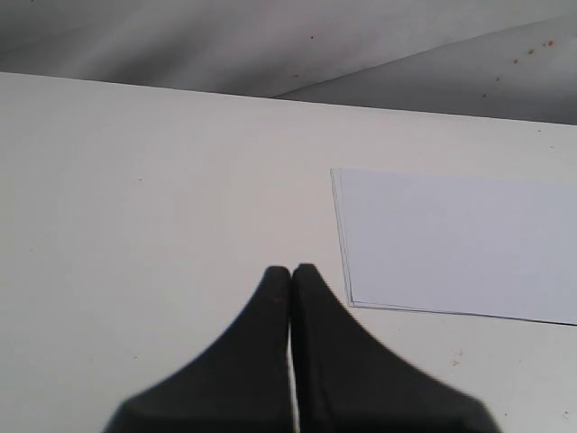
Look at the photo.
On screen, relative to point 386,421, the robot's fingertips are higher.
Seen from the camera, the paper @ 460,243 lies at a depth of 16.7 in.
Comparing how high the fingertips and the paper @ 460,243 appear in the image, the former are lower.
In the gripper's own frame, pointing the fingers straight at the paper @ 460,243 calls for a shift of 6.4 in to the right and 4.6 in down.
